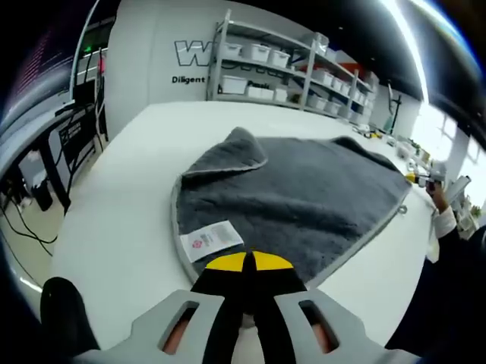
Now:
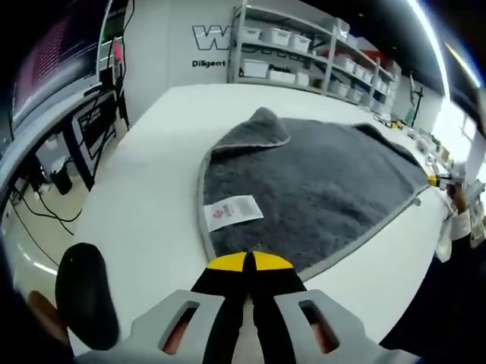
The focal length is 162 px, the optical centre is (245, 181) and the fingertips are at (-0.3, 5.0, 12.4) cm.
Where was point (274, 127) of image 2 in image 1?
[250, 149]
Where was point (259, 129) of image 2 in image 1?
[234, 151]
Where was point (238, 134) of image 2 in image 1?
[212, 158]
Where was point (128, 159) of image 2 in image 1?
[101, 185]
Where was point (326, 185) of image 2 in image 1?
[308, 204]
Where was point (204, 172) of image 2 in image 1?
[176, 200]
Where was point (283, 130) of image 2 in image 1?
[259, 152]
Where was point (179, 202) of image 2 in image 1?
[153, 232]
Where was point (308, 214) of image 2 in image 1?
[293, 235]
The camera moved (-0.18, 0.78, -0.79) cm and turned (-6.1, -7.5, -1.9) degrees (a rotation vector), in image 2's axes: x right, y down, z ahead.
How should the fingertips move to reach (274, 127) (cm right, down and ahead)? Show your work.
Match in image 1: (250, 149)
Lens distortion: small
Corrected for the turn = (250, 149) rotated by (6.1, 7.5, 1.9) degrees = (273, 131)
Parallax in y = 131 - 127 = 4 px, too small to triangulate
Depth by eye ≈ 27.5 cm
Right of the camera ≈ 5.1 cm
Down from the camera ≈ -9.7 cm
From the fingertips = (right, down, depth) - fingertips = (5.1, -9.7, 27.5) - (-0.3, 5.0, 12.4) = (5.4, -14.7, 15.1) cm
Would the fingertips close on that exact spot? no
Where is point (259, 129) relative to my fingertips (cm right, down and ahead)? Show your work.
Match in image 1: (234, 151)
Lens distortion: small
Corrected for the turn = (234, 151) rotated by (6.1, 7.5, 1.9) degrees = (257, 133)
Parallax in y = 133 - 129 = 4 px, too small to triangulate
Depth by eye ≈ 26.5 cm
Right of the camera ≈ 2.3 cm
Down from the camera ≈ -9.0 cm
From the fingertips = (right, down, depth) - fingertips = (2.3, -9.0, 26.5) - (-0.3, 5.0, 12.4) = (2.6, -14.0, 14.1) cm
Would the fingertips close on that exact spot? no
